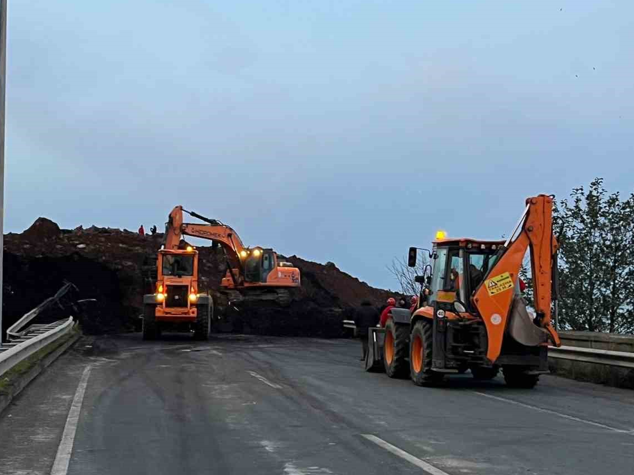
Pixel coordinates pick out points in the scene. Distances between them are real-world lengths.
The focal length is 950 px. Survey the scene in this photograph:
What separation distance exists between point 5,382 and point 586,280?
18761 mm

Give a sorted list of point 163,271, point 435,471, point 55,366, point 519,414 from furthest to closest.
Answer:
point 163,271, point 55,366, point 519,414, point 435,471

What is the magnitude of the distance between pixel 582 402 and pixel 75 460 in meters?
9.35

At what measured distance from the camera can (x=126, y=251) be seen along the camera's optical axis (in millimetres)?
59587

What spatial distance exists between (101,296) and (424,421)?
36.9 m

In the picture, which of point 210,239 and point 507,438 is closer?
point 507,438

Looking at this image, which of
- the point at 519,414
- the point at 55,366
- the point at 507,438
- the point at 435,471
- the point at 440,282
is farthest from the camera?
the point at 55,366

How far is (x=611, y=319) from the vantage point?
93.7ft

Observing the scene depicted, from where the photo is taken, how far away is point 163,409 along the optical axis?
46.4 feet

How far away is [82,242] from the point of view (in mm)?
61291

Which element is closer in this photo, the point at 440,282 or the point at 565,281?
the point at 440,282

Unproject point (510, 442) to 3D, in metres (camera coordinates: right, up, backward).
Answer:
(2.28, -2.42, -11.15)

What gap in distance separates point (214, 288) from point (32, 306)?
37.2ft

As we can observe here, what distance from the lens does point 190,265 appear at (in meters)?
37.0

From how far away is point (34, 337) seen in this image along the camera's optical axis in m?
22.9

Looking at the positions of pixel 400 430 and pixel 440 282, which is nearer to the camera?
pixel 400 430

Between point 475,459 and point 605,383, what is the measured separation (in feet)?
35.0

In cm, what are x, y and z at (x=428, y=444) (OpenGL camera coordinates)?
(129, -238, -1089)

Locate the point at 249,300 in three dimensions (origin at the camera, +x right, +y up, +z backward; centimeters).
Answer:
(-338, -314, -4744)

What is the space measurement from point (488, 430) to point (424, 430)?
0.82 m

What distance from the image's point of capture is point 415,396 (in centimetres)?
1640

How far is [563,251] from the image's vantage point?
2918 centimetres

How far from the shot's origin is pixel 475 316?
1793 centimetres
